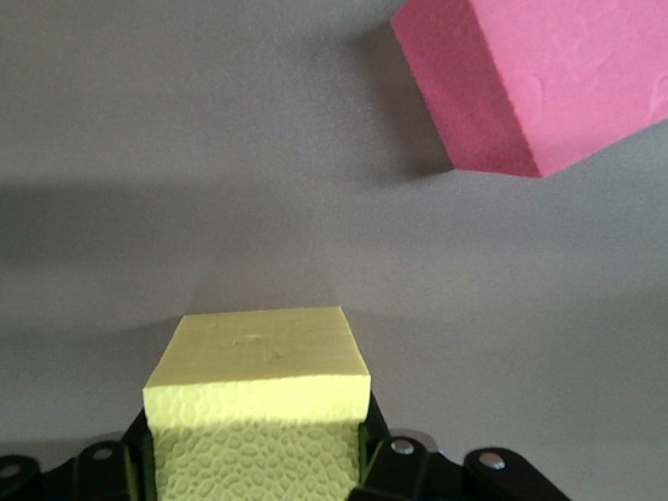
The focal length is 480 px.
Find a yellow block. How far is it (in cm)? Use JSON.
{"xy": [258, 393], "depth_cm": 12.3}
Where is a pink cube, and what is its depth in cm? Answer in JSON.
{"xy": [542, 39], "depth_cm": 11.1}
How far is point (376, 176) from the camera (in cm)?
17.5
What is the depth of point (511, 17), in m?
0.11
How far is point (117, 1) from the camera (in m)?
0.16
